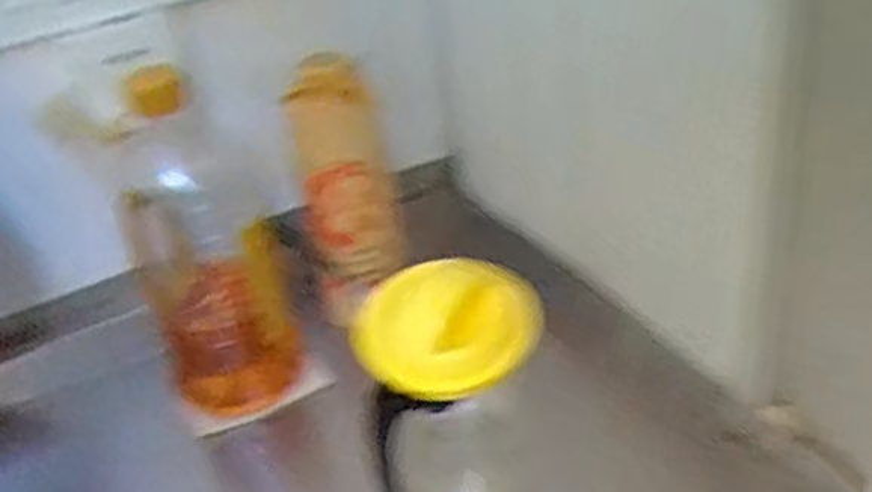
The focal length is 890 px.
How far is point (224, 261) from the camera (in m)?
0.658
